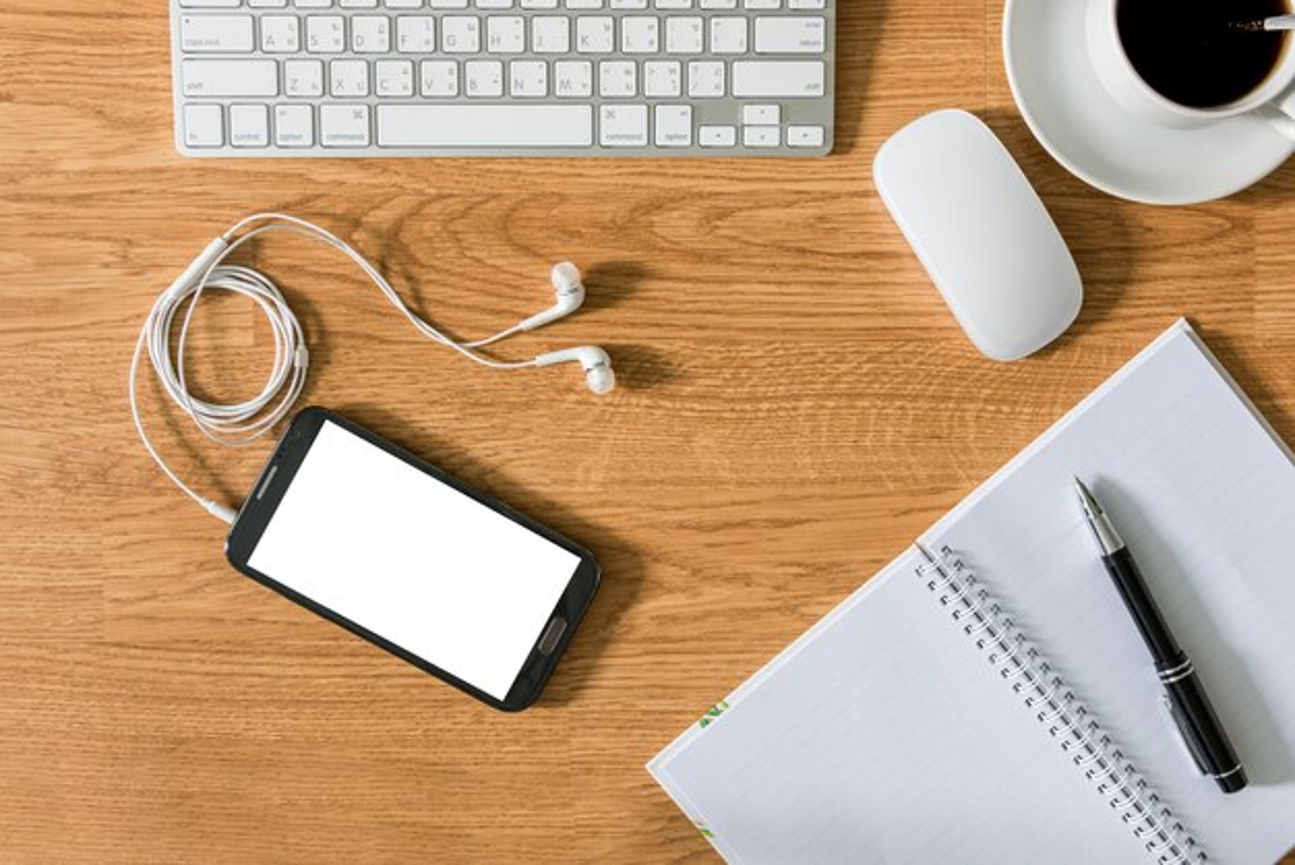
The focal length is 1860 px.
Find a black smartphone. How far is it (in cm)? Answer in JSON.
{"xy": [412, 561], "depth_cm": 82.9}
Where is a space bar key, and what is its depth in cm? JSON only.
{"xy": [485, 125], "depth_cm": 81.5}
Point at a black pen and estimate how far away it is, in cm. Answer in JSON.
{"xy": [1165, 657], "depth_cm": 81.8}
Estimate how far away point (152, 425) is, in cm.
83.5
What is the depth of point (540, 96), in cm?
81.4
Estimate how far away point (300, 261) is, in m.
0.831
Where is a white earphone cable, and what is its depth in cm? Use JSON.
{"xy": [286, 342], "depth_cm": 82.7}
